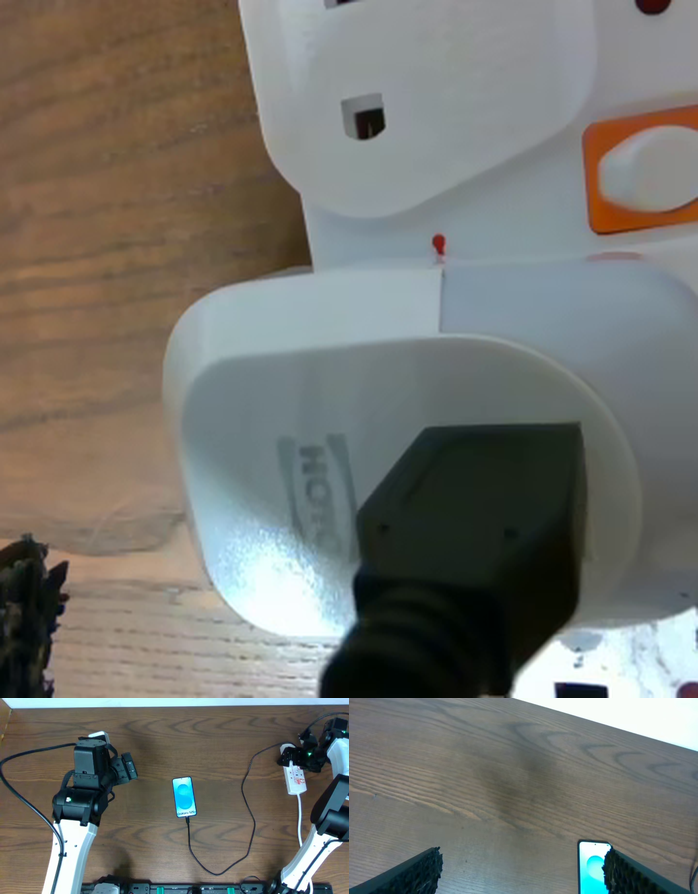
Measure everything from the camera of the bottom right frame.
Q1. Could you tell me how far apart point (473, 718) and the phone near (592, 868) really are?
A1. 44.8 cm

Q2. Can you tell if point (583, 716) is closer to the camera than point (521, 872)? Write 1 for yes and 0 for no.
A2. 0

Q3. In the actual world, point (441, 712) is how far from point (506, 723)?
A3. 16.4 cm

Q4. Please compute the straight-line distance between point (583, 716) and point (481, 859).
A4. 46.2 cm

Q5. ok so point (441, 712) and the phone near (592, 868), which one is further away from the camera in this shot
A5. Point (441, 712)

